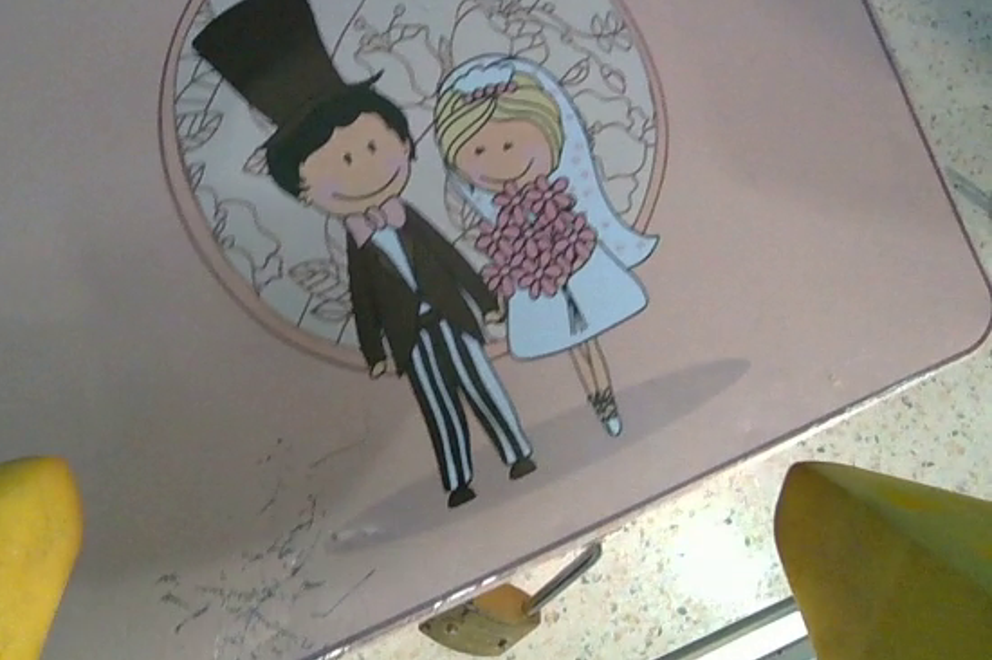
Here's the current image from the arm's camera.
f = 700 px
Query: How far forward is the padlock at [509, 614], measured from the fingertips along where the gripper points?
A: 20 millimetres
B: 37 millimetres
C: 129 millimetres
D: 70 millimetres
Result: D
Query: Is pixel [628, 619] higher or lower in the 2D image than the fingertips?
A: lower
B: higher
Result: A
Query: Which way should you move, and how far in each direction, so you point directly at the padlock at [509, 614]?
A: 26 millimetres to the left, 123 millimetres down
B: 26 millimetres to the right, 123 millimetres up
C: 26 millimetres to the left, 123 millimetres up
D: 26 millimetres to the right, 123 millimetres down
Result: D
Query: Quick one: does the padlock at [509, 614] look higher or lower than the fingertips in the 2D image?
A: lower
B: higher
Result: A
